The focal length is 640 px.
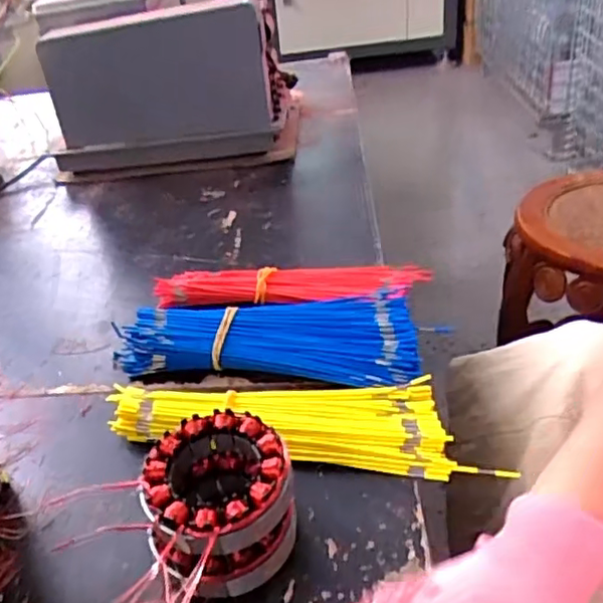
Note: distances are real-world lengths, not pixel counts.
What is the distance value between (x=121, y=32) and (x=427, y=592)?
777 millimetres

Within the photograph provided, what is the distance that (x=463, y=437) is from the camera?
589mm

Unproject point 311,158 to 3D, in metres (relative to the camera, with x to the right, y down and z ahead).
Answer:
(0.012, -0.195, 0.864)

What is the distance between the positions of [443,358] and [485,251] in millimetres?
463

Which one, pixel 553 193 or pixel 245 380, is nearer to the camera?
pixel 245 380

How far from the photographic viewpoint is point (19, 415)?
0.507 metres

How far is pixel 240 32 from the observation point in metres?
0.832

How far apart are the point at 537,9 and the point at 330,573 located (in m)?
1.977

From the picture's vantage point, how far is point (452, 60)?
8.840 feet

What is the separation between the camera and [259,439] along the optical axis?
1.275ft

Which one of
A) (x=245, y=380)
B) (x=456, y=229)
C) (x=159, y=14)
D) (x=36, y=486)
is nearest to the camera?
(x=36, y=486)

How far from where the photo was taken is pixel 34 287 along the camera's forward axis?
670 millimetres

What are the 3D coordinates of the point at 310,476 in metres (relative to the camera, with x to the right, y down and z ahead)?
(0.005, 0.119, 0.439)

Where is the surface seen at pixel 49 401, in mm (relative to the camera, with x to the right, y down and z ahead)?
(-209, 83, 516)

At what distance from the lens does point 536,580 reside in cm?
26.4

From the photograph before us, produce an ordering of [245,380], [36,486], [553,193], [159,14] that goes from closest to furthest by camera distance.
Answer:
1. [36,486]
2. [245,380]
3. [159,14]
4. [553,193]

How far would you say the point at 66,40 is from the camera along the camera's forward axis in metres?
0.824

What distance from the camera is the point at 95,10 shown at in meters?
0.849

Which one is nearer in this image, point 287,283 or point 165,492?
point 165,492

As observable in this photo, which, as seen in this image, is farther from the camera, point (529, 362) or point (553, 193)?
point (553, 193)

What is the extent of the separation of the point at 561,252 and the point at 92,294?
675mm

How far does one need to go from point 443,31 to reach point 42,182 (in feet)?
7.110

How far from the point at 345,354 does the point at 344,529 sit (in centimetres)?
14.0
